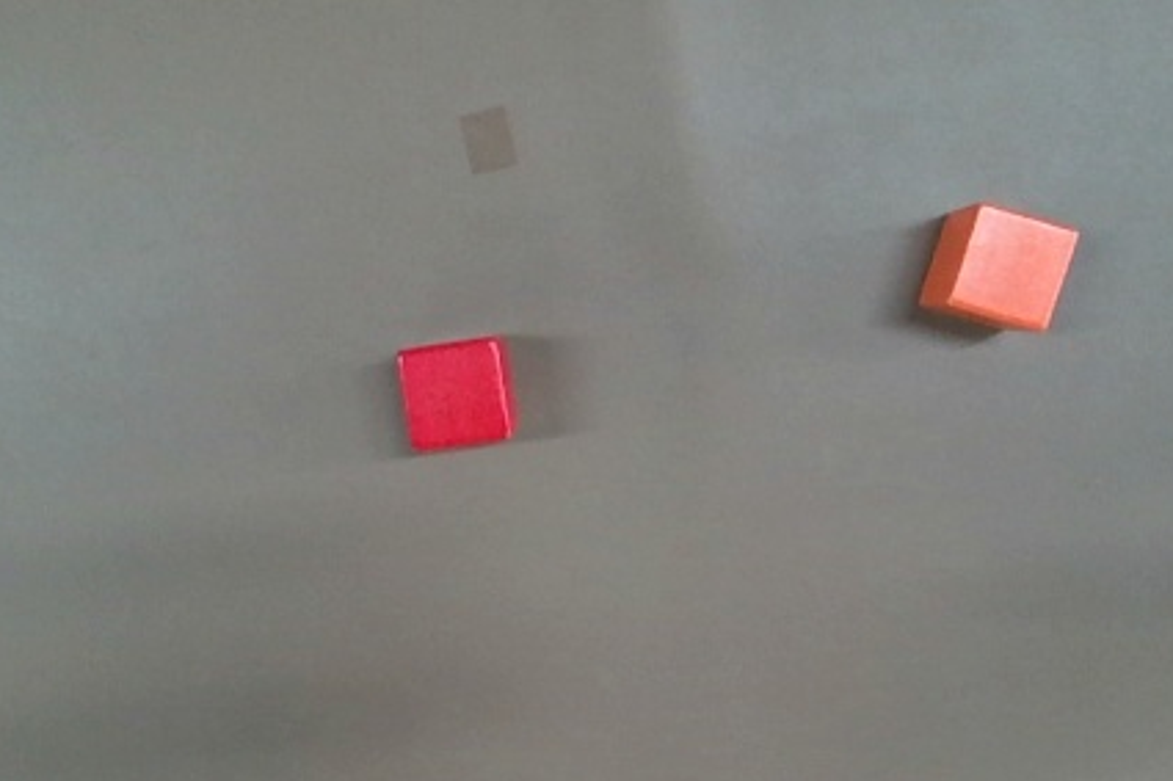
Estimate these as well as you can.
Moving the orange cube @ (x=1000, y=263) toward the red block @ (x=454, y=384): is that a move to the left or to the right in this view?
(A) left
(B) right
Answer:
(A) left
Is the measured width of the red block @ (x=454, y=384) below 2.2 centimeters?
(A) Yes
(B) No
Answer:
(B) No
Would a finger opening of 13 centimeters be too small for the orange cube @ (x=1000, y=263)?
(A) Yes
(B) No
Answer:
(B) No
